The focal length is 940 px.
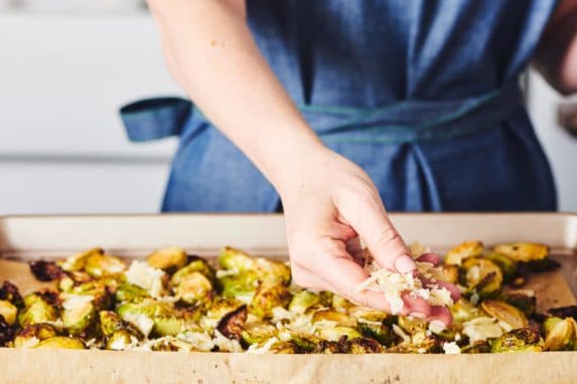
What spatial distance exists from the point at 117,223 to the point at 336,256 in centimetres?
53

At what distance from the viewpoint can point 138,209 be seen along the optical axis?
9.17 feet

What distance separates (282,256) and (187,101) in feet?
1.44

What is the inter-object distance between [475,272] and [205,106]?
423 mm

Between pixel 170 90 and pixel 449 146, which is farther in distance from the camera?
pixel 170 90

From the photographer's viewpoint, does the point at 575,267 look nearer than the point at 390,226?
No

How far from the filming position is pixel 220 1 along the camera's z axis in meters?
1.20

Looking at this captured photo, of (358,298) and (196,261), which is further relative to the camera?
(196,261)

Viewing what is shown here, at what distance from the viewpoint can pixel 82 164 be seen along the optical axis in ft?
9.03

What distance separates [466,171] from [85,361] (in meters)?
0.78

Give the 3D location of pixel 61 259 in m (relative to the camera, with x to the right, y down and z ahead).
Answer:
(-0.32, 0.10, 1.31)

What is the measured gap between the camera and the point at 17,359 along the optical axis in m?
0.97

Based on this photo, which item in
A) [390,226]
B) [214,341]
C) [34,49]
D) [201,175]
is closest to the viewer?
[390,226]

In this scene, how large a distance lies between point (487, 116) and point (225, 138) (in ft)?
1.42

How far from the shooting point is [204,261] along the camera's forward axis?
1261 mm

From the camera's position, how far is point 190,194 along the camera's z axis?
1.58m

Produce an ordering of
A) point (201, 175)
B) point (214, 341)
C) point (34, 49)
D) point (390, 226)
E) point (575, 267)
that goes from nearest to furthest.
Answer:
point (390, 226)
point (214, 341)
point (575, 267)
point (201, 175)
point (34, 49)

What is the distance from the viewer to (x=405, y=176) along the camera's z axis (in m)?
1.50

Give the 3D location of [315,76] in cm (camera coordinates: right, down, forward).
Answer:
(4, -18, 149)

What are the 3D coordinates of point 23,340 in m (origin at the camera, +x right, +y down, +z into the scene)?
(-0.31, 0.17, 1.08)

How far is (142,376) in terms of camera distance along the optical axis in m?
0.95

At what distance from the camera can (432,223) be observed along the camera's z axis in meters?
1.34

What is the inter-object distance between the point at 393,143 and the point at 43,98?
1428 mm
